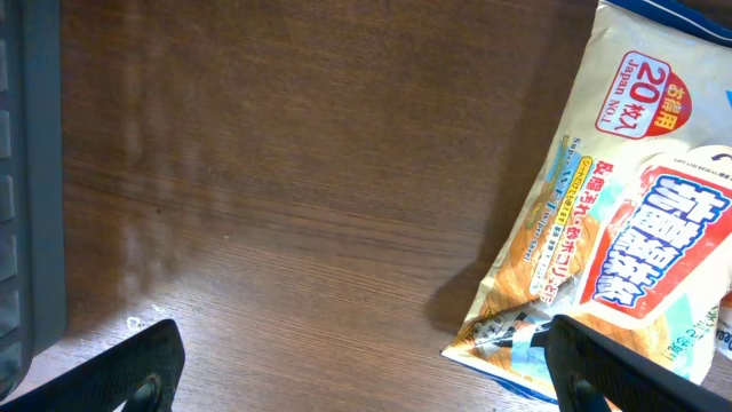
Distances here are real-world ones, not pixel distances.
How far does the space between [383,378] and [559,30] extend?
248mm

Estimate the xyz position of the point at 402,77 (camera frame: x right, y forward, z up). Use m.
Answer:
(0.021, 0.221, 0.077)

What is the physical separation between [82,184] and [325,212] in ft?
0.577

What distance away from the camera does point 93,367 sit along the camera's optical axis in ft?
0.222

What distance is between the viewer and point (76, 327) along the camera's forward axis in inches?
11.31

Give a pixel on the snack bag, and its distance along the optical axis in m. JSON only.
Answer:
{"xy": [619, 229], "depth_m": 0.188}

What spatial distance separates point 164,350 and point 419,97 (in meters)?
0.185

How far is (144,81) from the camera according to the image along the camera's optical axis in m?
0.240

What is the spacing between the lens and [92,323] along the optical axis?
28.5 centimetres

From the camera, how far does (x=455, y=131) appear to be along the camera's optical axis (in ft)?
0.734

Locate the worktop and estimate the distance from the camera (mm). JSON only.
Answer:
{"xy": [286, 172], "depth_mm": 241}

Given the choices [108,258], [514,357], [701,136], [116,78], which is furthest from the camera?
[108,258]

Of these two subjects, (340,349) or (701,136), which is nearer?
(701,136)

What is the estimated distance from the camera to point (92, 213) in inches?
10.41

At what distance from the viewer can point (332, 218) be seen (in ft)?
0.801

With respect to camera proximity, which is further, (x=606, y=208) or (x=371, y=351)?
(x=371, y=351)

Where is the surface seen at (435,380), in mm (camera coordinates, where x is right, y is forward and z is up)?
(48, 260, -122)

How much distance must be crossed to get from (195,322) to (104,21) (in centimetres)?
21.2

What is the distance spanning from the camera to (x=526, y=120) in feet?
0.714
